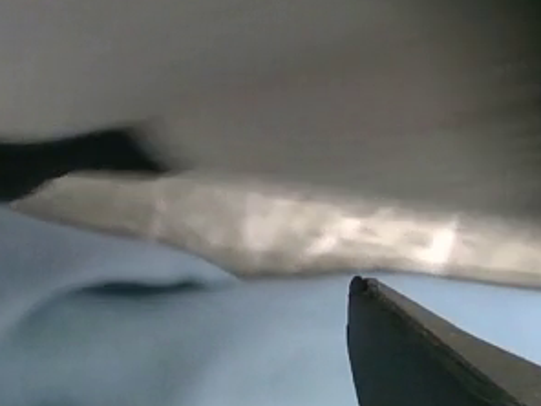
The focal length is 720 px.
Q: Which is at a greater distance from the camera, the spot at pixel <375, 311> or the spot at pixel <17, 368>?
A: spot at pixel <17, 368>
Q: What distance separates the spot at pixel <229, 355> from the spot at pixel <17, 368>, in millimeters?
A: 75
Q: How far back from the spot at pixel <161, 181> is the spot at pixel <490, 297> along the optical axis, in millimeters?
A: 84
